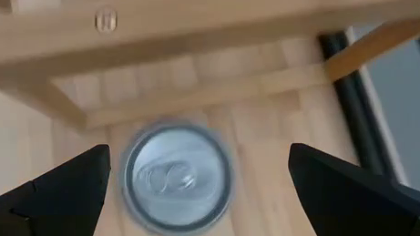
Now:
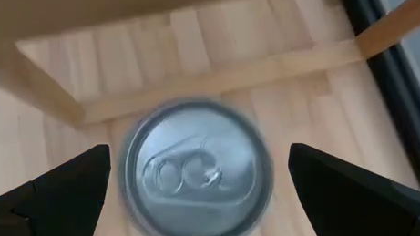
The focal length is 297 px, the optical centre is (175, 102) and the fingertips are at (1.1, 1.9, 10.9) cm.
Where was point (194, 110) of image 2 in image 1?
[177, 131]
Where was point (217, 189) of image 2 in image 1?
[192, 190]
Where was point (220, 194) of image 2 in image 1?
[194, 194]
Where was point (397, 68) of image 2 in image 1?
[355, 92]
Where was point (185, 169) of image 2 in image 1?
[169, 175]
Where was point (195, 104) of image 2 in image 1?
[179, 127]
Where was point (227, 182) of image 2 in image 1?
[199, 185]
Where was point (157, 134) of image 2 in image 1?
[150, 147]
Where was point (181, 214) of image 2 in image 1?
[165, 208]
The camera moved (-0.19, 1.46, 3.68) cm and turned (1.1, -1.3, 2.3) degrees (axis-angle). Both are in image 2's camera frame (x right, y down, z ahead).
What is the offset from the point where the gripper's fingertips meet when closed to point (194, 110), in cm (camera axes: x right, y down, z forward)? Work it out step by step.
Match in image 1: (177, 131)
Lens distortion: small
Without the rotation = (177, 131) rotated by (-1.1, 1.3, -2.3) degrees = (185, 137)
Parallax in y = 137 − 110 = 27 px
Pixels from centre = 137 − 102 = 35 px
Depth = (focal length × move down − pixels from centre × move ahead) ÷ parallax = (297 × 1.46 − 35 × 3.68) ÷ 27 = (433.62 − 128.8) ÷ 27 = 304.82 ÷ 27 = 11.3 cm
Right of the camera = (x − centre x) × depth ÷ focal length = (194 − 175) × 11.3 ÷ 297 = 0.7 cm
Down from the camera = (y − centre y) × depth ÷ focal length = (110 − 102) × 11.3 ÷ 297 = 0.3 cm
From the fingertips = (right, down, depth) − fingertips = (0.7, 0.3, 11.3) − (1.1, 1.9, 10.9) = (-0.4, -1.6, 0.4) cm
Would the fingertips close on that exact spot? maybe
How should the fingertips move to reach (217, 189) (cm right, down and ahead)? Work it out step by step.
Match in image 1: (192, 190)
Lens distortion: small
Without the rotation = (192, 190) rotated by (-1.1, 1.3, -2.3) degrees = (203, 195)
Parallax in x = 203 − 217 = -14 px
Pixels from centre = 203 − 175 = 28 px
Depth = (focal length × move right − pixels from centre × move ahead) ÷ parallax = (297 × (-0.19) − 28 × 3.68) ÷ (-14) = (-56.43 − 103.04) ÷ (-14) = -159.47 ÷ (-14) = 11.4 cm
Right of the camera = (x − centre x) × depth ÷ focal length = (217 − 175) × 11.4 ÷ 297 = 1.6 cm
Down from the camera = (y − centre y) × depth ÷ focal length = (189 − 102) × 11.4 ÷ 297 = 3.3 cm
From the fingertips = (right, down, depth) − fingertips = (1.6, 3.3, 11.4) − (1.1, 1.9, 10.9) = (0.5, 1.4, 0.5) cm
Would the fingertips close on that exact spot? maybe
